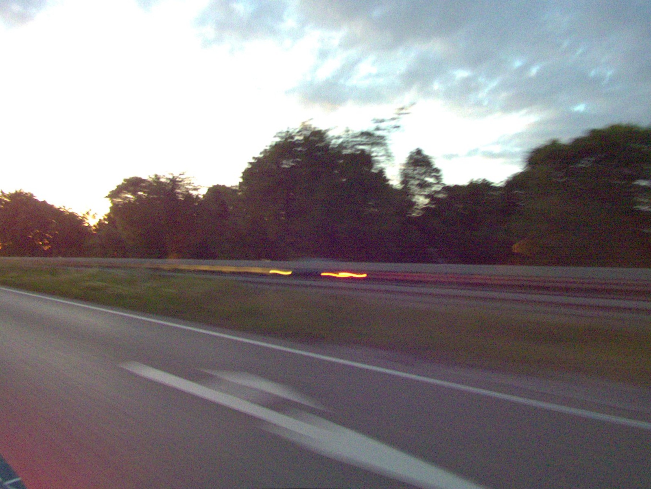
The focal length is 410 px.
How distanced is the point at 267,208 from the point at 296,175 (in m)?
3.45

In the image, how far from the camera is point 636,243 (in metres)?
17.4

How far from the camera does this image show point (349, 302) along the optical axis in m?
9.09

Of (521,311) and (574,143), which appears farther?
(574,143)

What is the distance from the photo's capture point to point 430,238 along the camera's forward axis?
34594 millimetres

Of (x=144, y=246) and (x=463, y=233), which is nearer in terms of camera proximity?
(x=463, y=233)

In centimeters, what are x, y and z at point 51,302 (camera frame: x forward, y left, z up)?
(1138, 796, -165)

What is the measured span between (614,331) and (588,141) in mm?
30864

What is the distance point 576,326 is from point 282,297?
5.57 m

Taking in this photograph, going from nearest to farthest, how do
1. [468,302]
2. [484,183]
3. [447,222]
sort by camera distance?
[468,302] < [447,222] < [484,183]

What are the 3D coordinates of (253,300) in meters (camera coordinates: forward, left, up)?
(9.96, 1.79, -1.34)

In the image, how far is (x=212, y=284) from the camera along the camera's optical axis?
11611 mm

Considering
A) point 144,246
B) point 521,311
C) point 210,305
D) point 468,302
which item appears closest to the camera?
point 521,311

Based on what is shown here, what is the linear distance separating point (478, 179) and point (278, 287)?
104 ft

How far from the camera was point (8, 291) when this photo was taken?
15.1 meters

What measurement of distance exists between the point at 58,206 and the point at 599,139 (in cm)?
6554

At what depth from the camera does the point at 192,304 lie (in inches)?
399

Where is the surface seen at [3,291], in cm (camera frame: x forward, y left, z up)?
(1510, 1255, -178)

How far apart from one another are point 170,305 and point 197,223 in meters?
24.8

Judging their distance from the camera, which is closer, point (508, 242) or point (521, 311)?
point (521, 311)

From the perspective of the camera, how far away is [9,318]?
28.9ft

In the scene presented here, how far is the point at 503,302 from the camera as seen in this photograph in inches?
302

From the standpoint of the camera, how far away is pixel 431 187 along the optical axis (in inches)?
1292
